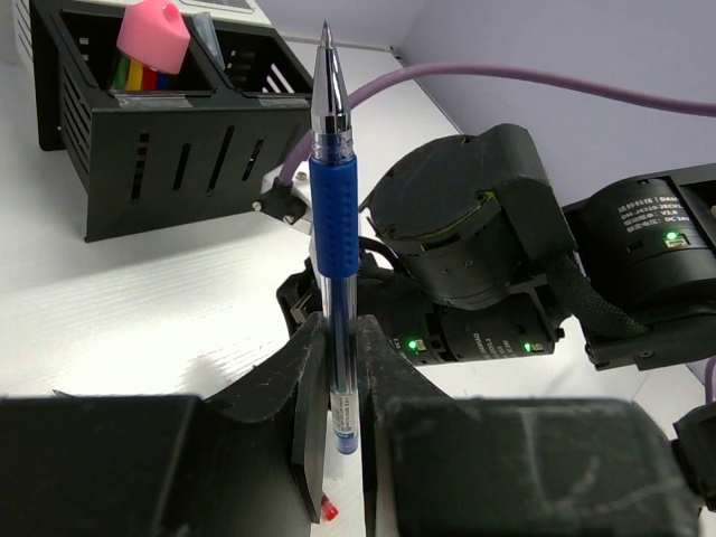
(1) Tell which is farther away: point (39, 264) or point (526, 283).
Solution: Point (39, 264).
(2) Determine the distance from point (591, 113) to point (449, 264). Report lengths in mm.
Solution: 647 millimetres.
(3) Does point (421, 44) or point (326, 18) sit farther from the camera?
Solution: Point (421, 44).
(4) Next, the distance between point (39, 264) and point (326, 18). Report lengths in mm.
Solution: 609 millimetres.
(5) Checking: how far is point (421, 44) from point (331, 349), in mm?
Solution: 869 millimetres.
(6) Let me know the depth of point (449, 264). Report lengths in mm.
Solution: 172 millimetres.
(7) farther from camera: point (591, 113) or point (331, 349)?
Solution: Point (591, 113).
